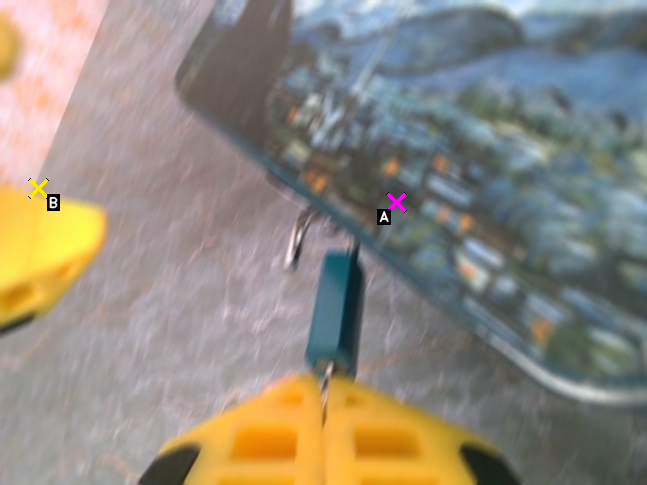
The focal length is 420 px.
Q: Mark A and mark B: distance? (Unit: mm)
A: A straight line from mark A to mark B would be 605mm long.
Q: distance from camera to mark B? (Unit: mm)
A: The estimated depth of mark B from the camera is 541mm.
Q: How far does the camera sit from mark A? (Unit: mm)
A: The distance between the lens and mark A is 75mm.
